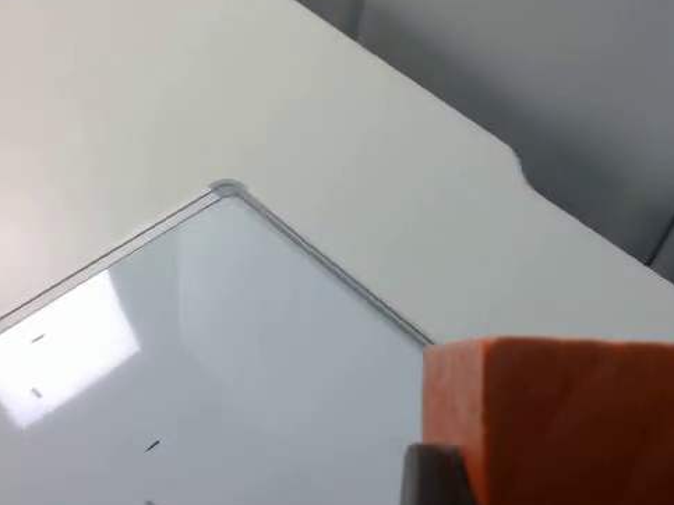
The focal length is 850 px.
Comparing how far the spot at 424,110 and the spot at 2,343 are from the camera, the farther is the spot at 424,110.
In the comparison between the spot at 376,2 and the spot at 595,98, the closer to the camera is the spot at 595,98.
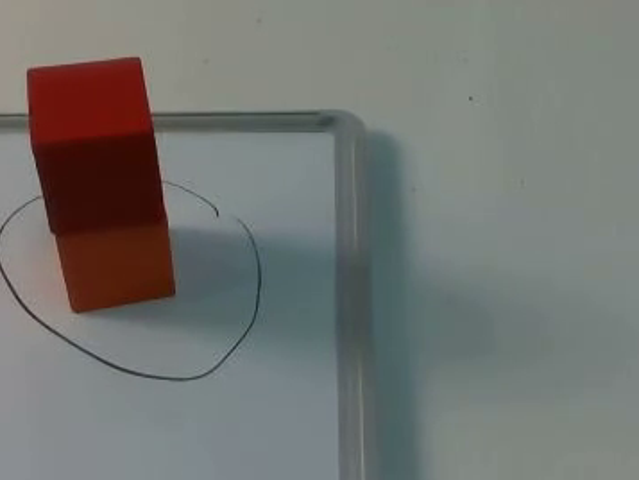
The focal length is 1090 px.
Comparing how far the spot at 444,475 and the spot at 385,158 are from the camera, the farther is the spot at 385,158.
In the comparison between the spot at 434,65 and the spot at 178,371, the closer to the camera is the spot at 178,371.
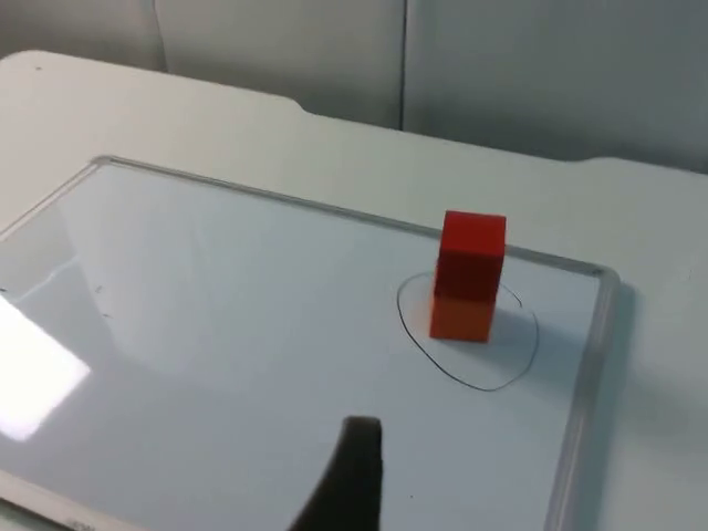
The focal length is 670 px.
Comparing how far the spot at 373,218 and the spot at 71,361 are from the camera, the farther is the spot at 373,218.
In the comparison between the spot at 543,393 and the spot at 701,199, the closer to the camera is the spot at 543,393.
